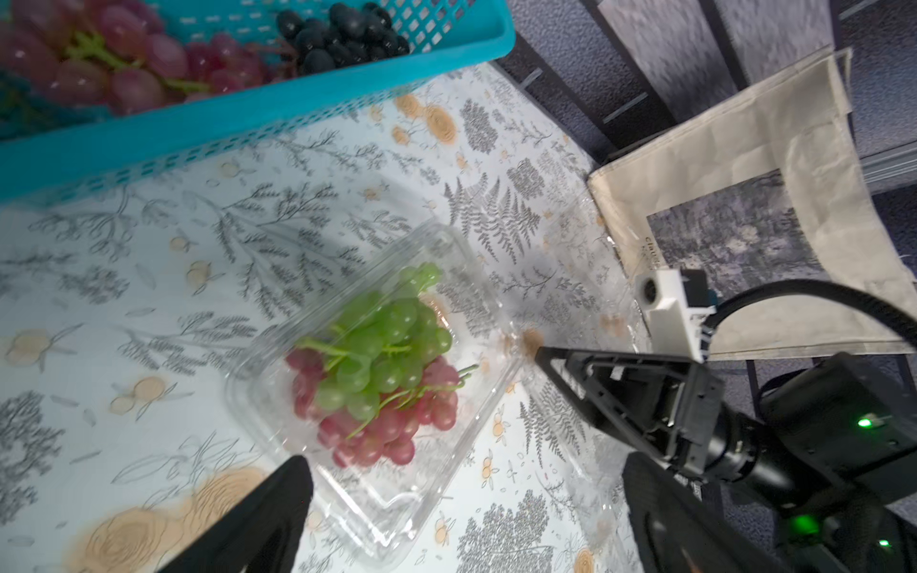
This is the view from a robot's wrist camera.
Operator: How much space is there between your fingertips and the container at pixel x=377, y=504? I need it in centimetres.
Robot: 18.1
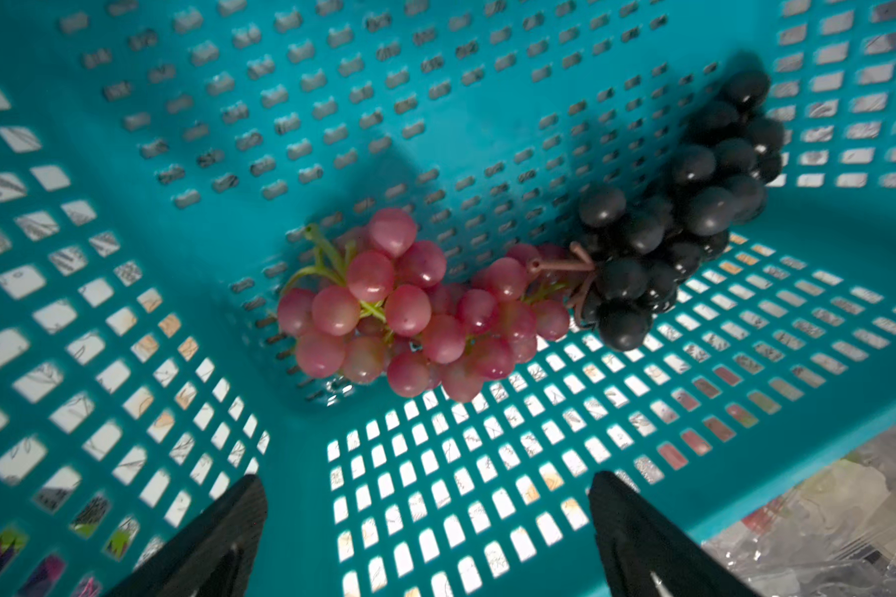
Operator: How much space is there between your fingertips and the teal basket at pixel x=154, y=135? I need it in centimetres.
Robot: 14.3
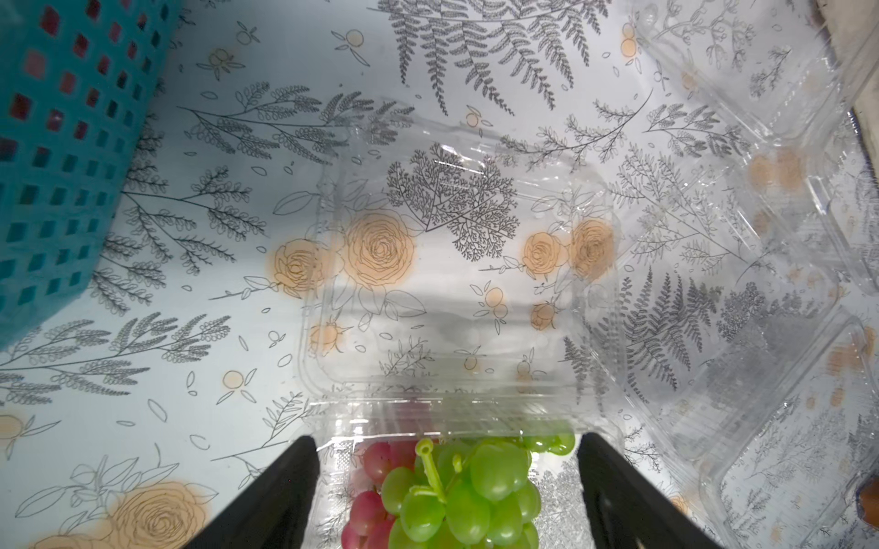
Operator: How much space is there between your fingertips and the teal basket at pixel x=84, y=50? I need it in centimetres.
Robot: 16.8
